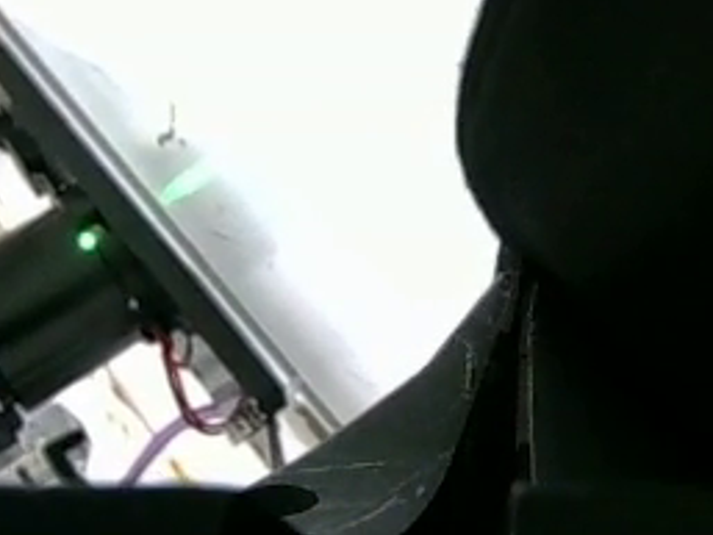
which one closer to camera, the spot at pixel column 470, row 414 or the spot at pixel column 151, row 297?

spot at pixel column 470, row 414

Depth to the spot at pixel column 184, row 200, please. In millimetres, please. A rough figure will do.

359

please estimate depth for the spot at pixel column 370, row 358
In millimetres, please. A rough figure will do.

288

Give an estimate of the distance between the spot at pixel column 625, row 1 and the spot at pixel column 370, row 358. In millimetres, please. A rough figure will do.

187

closer to camera: the spot at pixel column 325, row 234 or the spot at pixel column 495, row 367?

spot at pixel column 495, row 367

The spot at pixel column 625, row 1 is how far from the camera in millimetres? A rough figure will do.

110

